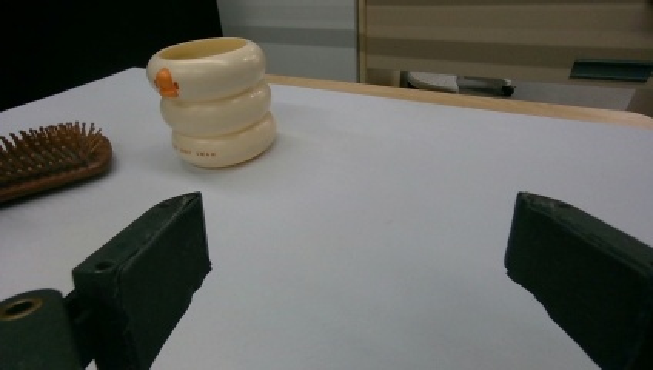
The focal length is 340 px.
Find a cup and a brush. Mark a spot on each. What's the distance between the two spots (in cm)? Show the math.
Cup: pixel (214, 99), depth ≈ 27.8 cm
Brush: pixel (50, 158), depth ≈ 30.1 cm
Difference across the image ≈ 16.4 cm
Depth difference = 30.1 − 27.8 = 2.3 cm
Distance = √(difference across the image² + depth difference²) = √(16.4² + 2.3²) = 16.6 cm
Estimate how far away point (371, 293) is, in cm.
19.0
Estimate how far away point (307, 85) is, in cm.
53.3
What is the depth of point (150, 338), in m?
0.065
